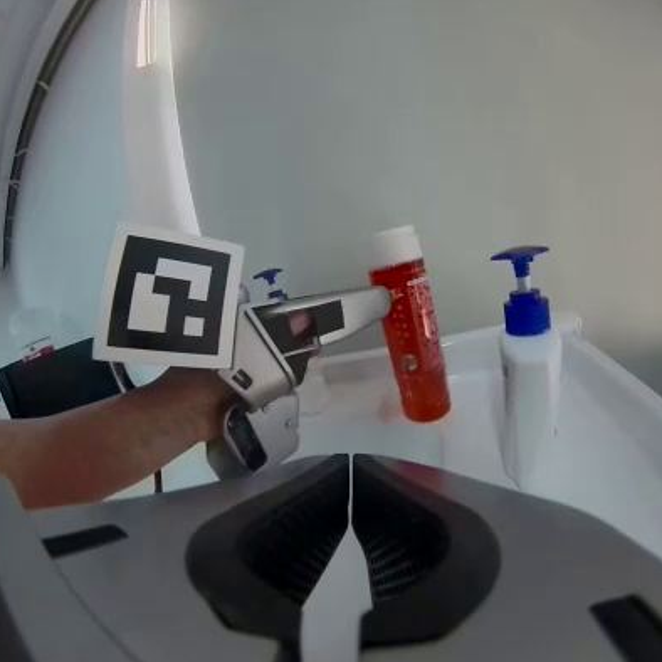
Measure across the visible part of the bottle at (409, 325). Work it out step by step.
Actual span ≈ 5.2 cm
Endpoints: (386, 331), (436, 319)
Apparent span = √((436 − 386)² + (331 − 319)²) = 51 px
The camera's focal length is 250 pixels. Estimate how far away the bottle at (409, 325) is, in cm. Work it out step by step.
Depth = focal length × actual span ÷ apparent span = 250 × 5.2 ÷ 51 = 25.5 cm
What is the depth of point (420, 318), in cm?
23.9
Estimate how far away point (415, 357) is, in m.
0.247
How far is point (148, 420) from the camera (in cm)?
13.1
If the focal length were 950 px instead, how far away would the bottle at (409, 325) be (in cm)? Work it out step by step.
Depth = focal length × actual span ÷ apparent span = 950 × 5.2 ÷ 51 = 96.9 cm
